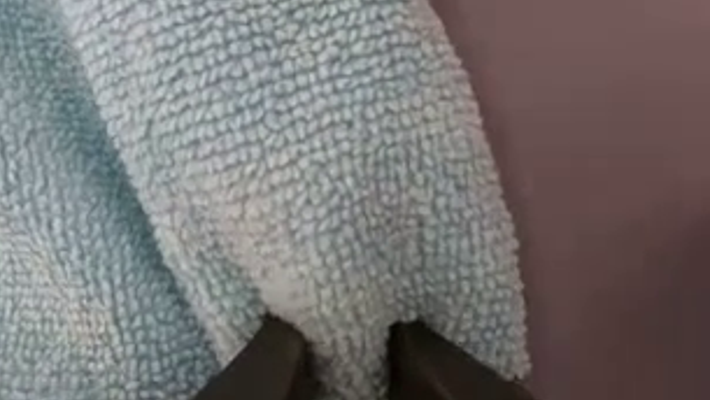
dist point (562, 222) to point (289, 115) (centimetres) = 4.2
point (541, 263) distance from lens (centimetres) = 10.9
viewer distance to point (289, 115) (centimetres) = 9.8
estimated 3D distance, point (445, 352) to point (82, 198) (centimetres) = 5.5
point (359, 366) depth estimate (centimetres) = 9.9
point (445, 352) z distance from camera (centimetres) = 9.5
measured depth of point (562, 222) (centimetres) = 11.0
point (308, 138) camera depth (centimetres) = 9.8
